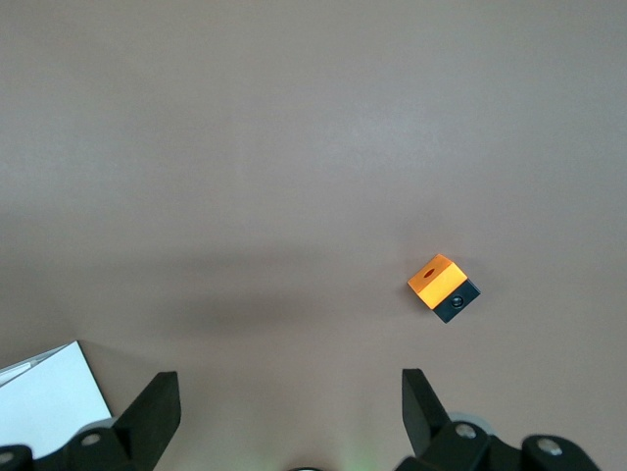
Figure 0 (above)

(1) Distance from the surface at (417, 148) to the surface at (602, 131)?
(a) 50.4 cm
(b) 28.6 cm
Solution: b
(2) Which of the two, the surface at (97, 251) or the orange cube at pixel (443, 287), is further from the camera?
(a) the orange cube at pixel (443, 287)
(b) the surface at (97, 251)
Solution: b
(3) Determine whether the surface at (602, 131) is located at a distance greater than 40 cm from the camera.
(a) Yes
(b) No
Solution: a
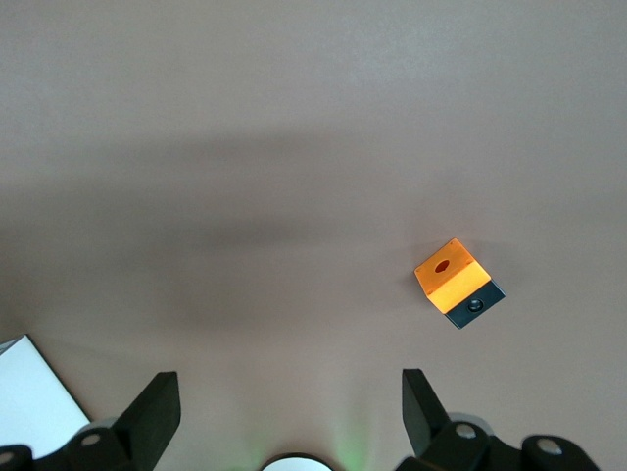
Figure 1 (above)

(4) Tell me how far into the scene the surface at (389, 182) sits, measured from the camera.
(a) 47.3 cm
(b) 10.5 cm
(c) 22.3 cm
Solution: a
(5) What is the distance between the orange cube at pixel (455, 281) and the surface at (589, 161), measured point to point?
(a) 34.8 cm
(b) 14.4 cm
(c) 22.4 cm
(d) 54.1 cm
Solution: c
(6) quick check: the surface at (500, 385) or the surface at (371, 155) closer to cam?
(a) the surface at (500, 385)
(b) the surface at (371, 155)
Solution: b
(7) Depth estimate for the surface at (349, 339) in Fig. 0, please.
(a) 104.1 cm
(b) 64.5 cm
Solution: b
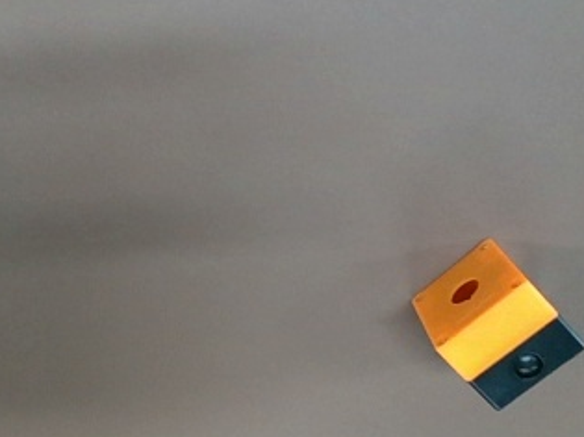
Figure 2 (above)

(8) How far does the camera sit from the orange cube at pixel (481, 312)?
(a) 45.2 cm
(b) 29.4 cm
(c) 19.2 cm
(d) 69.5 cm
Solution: a
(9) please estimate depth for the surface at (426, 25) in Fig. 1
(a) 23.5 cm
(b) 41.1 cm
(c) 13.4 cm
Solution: b
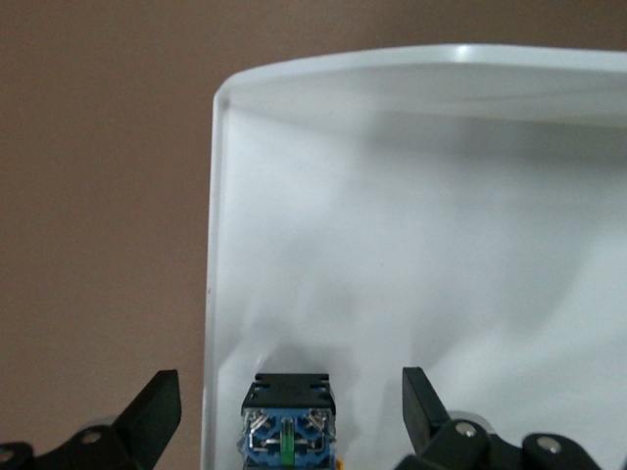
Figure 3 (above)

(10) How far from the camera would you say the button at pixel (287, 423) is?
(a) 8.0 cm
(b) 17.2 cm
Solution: b
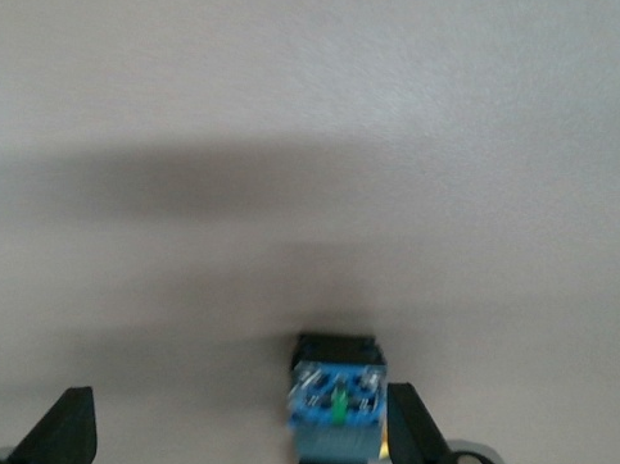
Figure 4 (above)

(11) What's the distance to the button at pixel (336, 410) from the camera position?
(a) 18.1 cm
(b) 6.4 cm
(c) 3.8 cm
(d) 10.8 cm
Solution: a
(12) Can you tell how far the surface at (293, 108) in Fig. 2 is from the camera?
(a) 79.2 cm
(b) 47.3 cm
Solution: b
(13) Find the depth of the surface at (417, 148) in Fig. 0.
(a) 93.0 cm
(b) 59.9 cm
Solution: b
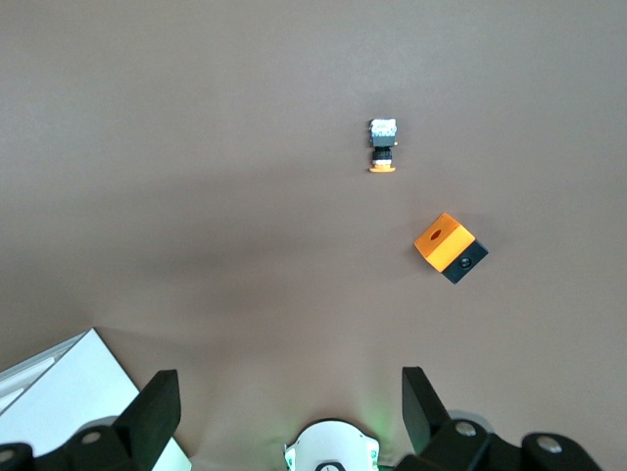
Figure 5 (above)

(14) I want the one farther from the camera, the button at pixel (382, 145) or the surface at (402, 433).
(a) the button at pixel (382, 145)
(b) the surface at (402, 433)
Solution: b
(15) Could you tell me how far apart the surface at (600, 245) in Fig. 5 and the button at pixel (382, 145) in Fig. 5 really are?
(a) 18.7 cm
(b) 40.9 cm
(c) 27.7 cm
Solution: b
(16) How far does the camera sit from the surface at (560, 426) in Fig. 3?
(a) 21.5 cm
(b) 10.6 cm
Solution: a
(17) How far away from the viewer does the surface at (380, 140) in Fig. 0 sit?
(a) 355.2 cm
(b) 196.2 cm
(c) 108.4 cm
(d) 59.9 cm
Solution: d
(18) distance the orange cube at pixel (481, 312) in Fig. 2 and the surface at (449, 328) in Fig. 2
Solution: 2.3 cm
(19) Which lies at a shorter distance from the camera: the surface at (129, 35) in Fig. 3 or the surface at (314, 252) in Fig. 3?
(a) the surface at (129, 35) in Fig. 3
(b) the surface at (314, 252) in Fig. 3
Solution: b
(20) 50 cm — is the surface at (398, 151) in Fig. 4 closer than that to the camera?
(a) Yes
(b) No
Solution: a
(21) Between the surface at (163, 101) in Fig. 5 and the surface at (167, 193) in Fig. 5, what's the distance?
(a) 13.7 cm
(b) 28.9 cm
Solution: a
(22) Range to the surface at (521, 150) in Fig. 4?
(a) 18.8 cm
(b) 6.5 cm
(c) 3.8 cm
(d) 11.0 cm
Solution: a
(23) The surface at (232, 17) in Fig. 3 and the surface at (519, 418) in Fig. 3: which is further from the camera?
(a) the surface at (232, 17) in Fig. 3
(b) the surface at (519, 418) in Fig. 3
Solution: a
